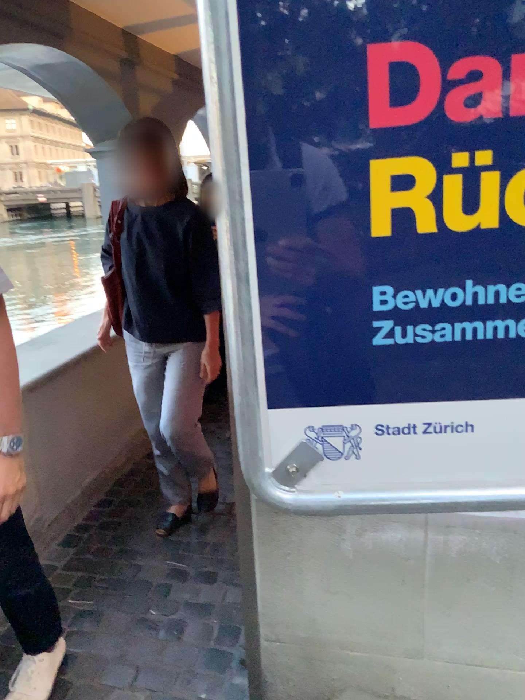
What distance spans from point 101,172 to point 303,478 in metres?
3.22

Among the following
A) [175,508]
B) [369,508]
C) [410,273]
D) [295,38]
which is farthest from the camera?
[175,508]

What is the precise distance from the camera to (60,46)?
2.46 meters

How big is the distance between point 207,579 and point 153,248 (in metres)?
1.22

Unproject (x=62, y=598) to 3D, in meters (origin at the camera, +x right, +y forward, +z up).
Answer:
(-0.68, 2.01, -0.88)

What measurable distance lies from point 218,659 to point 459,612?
84 centimetres

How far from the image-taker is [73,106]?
10.1ft

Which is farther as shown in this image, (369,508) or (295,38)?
(369,508)

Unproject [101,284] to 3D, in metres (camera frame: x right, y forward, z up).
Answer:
(-0.65, 2.38, 0.24)

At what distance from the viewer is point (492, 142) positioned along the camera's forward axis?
1.73 feet

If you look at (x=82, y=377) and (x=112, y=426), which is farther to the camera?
(x=112, y=426)

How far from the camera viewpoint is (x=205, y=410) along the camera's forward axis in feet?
7.53

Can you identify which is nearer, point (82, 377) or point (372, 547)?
point (372, 547)

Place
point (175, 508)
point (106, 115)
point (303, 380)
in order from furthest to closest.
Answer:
point (106, 115) > point (175, 508) > point (303, 380)

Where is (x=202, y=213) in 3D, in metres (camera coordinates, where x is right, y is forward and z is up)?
(-0.21, 2.09, 0.46)

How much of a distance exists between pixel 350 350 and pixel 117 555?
6.59ft

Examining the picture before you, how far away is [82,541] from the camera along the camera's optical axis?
2.40m

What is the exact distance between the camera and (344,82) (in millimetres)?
523

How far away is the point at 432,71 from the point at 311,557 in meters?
1.07

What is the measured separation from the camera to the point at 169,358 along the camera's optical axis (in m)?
2.23

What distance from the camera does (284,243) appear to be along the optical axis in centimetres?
56

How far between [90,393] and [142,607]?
1.00 meters

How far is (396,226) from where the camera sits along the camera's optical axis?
553 millimetres
